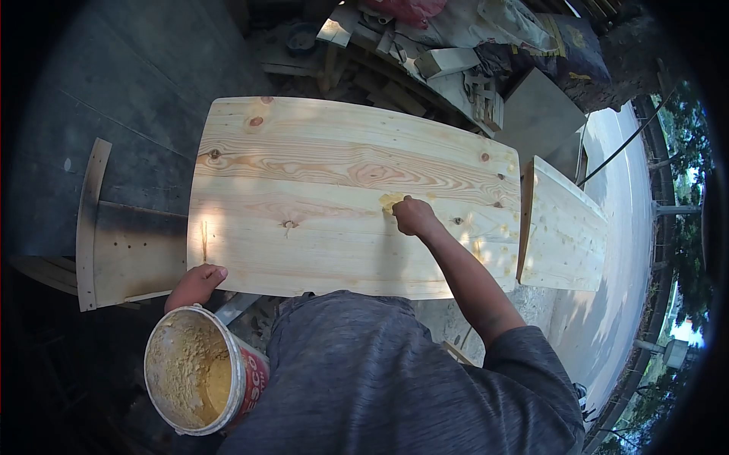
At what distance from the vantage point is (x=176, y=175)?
686mm

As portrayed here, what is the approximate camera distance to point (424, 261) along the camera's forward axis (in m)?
0.709

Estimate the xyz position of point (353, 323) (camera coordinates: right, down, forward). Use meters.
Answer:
(-0.016, 0.138, 0.322)

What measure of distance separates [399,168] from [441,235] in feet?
1.061

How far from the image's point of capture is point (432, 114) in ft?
4.454

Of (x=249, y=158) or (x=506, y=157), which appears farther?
(x=506, y=157)

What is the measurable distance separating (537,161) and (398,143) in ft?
2.431

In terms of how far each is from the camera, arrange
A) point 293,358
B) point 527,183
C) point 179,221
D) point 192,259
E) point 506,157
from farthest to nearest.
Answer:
point 527,183 > point 506,157 > point 179,221 > point 192,259 > point 293,358

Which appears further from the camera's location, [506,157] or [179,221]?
[506,157]

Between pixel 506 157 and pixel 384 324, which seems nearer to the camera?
pixel 384 324

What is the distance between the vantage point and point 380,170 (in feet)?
2.225

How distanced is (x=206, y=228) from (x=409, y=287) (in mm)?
637

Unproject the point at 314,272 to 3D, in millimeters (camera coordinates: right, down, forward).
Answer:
(-140, 121, 635)

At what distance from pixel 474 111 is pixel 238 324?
1887 millimetres

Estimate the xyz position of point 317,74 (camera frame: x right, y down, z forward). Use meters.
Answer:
(-0.253, -0.833, 1.040)

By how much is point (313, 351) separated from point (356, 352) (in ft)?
0.189

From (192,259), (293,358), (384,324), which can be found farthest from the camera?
(192,259)

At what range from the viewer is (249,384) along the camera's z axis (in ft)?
0.717

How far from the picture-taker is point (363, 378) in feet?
0.676

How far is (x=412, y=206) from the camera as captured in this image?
0.507 metres

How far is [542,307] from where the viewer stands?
2029 millimetres

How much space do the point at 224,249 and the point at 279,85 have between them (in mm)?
1222

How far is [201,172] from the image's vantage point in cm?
55.7
